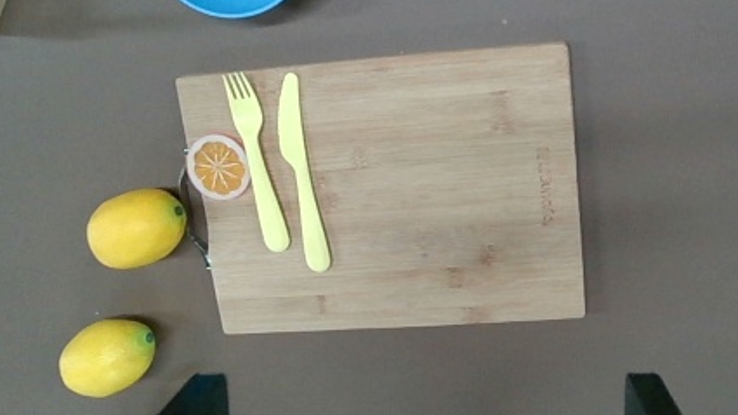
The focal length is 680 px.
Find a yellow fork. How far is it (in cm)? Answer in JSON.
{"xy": [254, 162], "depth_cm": 57.3}
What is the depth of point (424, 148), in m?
0.57
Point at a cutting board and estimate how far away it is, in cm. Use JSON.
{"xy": [388, 188], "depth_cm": 57.6}
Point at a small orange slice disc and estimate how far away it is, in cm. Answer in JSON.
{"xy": [217, 165], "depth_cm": 57.8}
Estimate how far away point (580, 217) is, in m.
0.58
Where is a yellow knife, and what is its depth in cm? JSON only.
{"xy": [304, 172], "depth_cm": 57.6}
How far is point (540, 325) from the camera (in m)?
0.60
